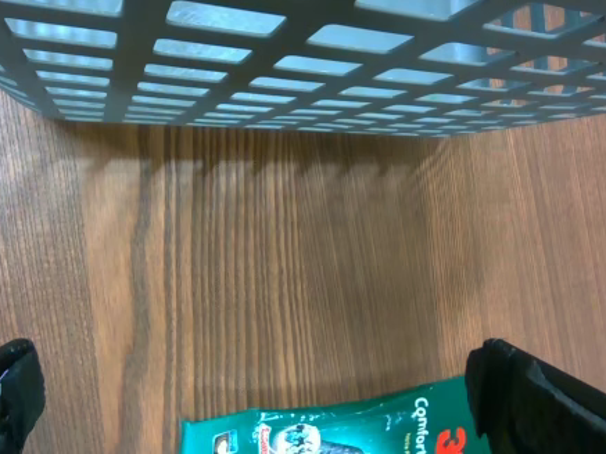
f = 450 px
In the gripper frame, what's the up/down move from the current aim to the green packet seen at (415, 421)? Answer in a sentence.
You need 0.229 meters down.
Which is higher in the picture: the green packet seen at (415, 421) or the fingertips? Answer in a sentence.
The fingertips are higher in the picture.
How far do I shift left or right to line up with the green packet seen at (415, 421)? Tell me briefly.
0.120 meters right, approximately.
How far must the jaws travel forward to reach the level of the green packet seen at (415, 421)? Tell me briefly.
0.166 meters ahead.
